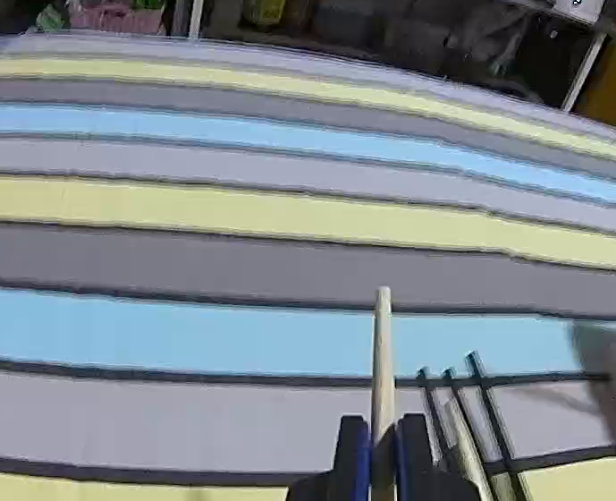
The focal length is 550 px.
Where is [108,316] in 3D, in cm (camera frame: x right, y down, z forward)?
(-10.3, 3.2, 26.8)

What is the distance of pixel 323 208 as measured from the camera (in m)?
0.368

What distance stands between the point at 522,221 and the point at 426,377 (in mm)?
193

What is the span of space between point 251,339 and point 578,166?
0.414 m

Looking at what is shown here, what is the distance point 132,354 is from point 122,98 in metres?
0.261

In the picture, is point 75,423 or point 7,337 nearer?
point 75,423

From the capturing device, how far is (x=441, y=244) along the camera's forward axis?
0.362 meters

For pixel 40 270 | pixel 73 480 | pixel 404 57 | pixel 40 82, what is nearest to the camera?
pixel 73 480

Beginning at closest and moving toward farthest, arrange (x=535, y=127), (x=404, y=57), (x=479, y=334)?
1. (x=479, y=334)
2. (x=535, y=127)
3. (x=404, y=57)

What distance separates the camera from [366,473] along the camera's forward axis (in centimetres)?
9.6

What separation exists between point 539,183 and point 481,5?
47.12 inches

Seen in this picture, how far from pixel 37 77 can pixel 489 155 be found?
0.422 meters

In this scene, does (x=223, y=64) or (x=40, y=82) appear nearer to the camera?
(x=40, y=82)

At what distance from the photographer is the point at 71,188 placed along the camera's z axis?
336 millimetres

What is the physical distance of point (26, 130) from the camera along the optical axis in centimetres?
37.8

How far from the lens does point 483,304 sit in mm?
326

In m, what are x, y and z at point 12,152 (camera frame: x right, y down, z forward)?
(-0.215, -0.073, 0.353)

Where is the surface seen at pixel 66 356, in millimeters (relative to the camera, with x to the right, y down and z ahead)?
(-118, 49, 245)

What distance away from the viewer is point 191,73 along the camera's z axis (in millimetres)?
488

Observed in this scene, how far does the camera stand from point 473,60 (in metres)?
1.548

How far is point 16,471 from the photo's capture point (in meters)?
0.197

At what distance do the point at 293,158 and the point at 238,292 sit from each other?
0.145 m
